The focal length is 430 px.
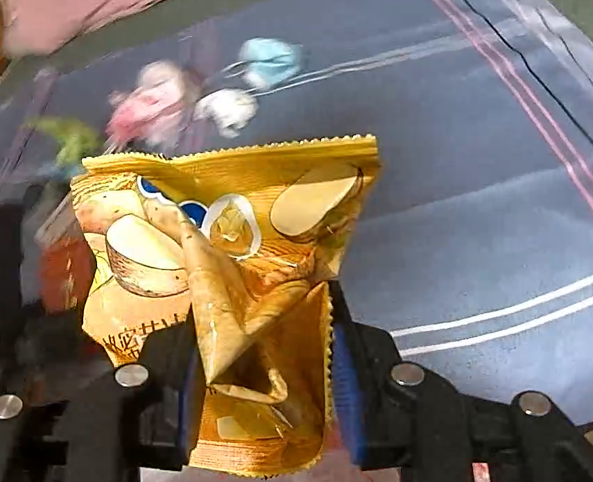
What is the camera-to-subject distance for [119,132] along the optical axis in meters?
0.420

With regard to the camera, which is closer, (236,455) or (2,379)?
(236,455)

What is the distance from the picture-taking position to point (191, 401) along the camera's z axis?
77 mm

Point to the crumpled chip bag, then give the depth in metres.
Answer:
[236, 283], 0.101 metres

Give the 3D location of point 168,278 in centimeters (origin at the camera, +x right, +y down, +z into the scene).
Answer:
(-3.4, 1.1, 11.2)

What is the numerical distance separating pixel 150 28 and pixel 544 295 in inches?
30.50

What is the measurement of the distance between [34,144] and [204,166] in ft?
1.968

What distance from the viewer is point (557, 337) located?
0.233 m

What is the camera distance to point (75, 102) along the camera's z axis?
0.603 m

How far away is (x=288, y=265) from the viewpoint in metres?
0.111

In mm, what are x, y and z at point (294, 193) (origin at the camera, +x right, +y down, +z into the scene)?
(-1, -13, 116)

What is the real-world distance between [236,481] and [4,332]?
6.92 inches

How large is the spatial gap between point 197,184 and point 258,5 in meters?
0.623

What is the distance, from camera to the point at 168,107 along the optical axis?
0.416 meters

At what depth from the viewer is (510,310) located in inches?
9.84

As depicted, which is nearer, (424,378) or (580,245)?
(424,378)

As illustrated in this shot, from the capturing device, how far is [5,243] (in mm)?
209
